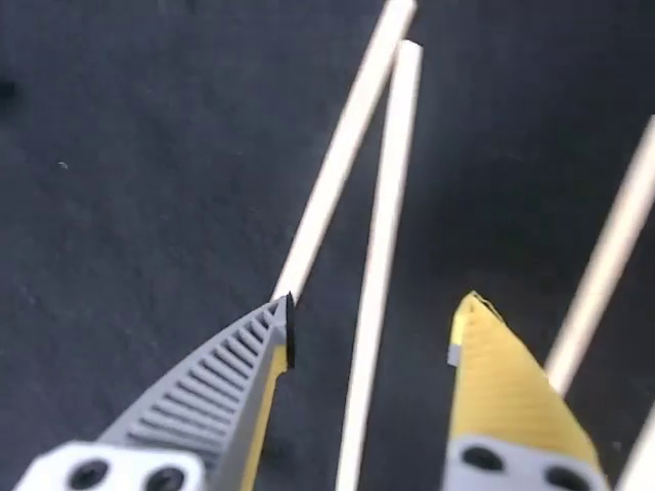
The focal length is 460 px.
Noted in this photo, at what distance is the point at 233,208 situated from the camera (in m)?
0.160

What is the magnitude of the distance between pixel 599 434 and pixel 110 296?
17.7 centimetres

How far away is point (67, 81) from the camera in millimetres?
162

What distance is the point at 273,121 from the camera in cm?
15.4

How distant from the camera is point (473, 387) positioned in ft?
0.316

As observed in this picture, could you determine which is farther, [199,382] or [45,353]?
[45,353]

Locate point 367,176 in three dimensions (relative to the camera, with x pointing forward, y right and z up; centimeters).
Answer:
(15.3, 1.4, 2.3)

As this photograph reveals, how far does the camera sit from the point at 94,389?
0.570ft

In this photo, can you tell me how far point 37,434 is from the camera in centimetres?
17.8

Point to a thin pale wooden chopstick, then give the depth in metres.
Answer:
[387,204], 0.151 metres

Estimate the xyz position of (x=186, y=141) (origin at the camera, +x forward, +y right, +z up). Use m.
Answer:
(0.159, -0.048, 0.036)

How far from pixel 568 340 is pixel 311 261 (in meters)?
0.088

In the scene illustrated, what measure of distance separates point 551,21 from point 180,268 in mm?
144

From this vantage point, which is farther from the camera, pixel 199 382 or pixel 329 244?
pixel 329 244

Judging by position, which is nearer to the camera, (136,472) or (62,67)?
(136,472)

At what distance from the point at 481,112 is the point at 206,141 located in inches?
3.58

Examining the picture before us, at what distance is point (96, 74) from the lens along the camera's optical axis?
0.160 meters

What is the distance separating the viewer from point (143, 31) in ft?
0.513
